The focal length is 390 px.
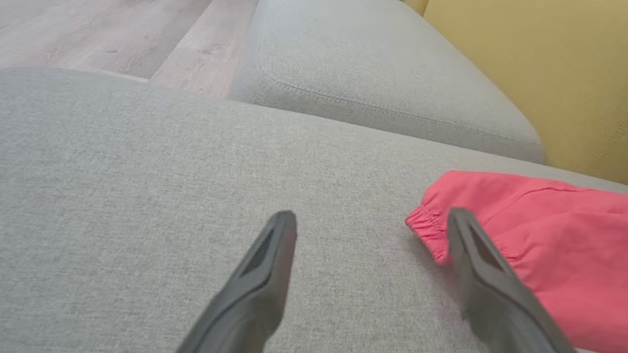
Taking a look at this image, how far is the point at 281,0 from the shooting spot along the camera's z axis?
943 millimetres

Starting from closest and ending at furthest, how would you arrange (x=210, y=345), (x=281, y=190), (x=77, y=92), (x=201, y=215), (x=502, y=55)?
(x=210, y=345), (x=201, y=215), (x=281, y=190), (x=77, y=92), (x=502, y=55)

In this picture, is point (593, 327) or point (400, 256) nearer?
point (593, 327)

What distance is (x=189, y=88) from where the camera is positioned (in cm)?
122.0

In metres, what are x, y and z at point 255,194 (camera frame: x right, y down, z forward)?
(-0.039, 0.012, 0.275)

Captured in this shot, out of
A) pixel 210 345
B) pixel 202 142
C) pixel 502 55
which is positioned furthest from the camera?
pixel 502 55

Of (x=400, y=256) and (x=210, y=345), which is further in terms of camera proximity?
(x=400, y=256)

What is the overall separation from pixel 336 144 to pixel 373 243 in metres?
0.138

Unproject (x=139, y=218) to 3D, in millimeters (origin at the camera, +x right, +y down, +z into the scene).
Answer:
(-100, 25, 237)

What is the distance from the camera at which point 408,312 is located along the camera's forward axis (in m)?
0.214

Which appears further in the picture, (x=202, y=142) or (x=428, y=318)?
(x=202, y=142)

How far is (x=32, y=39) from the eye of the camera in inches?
48.49

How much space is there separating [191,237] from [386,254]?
0.391ft

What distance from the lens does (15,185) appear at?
9.57 inches

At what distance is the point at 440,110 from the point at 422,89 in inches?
2.04

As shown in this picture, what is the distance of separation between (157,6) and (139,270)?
1.849 metres

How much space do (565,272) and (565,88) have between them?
2.121 feet

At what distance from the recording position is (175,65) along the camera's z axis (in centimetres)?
133.0

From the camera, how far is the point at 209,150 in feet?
1.017

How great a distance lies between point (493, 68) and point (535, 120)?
10.04 inches

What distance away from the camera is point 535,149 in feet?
2.188

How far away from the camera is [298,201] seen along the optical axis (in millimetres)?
277

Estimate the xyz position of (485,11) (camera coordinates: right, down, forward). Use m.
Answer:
(0.486, -0.474, 1.057)
